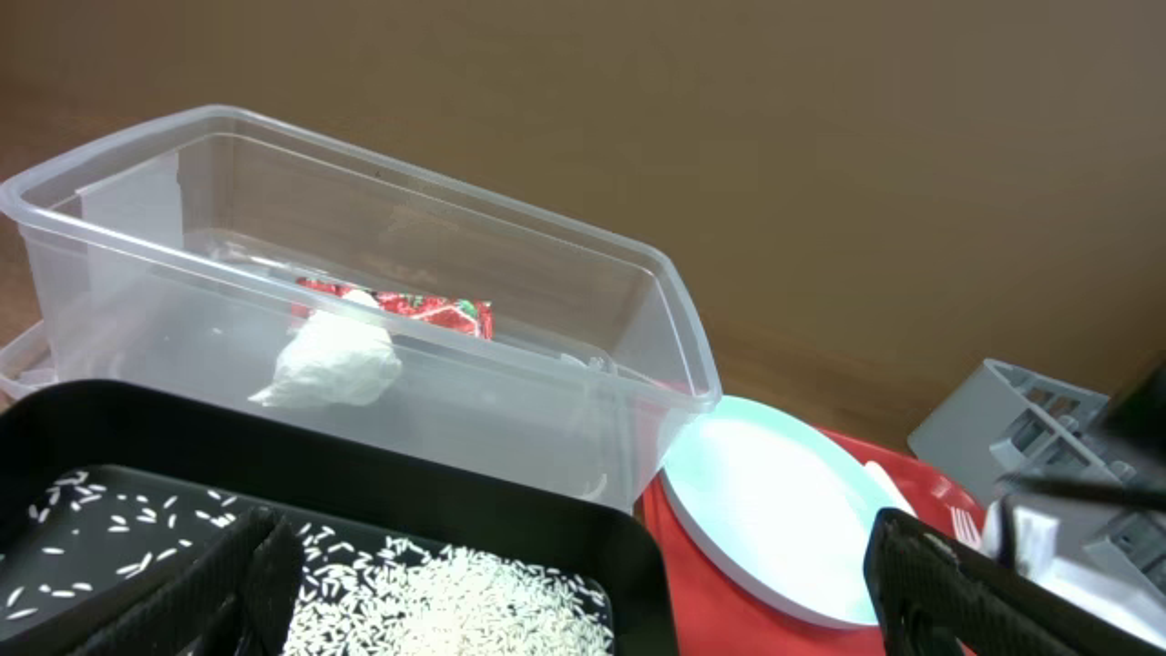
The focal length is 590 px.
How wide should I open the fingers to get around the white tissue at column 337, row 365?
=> 5.3 cm
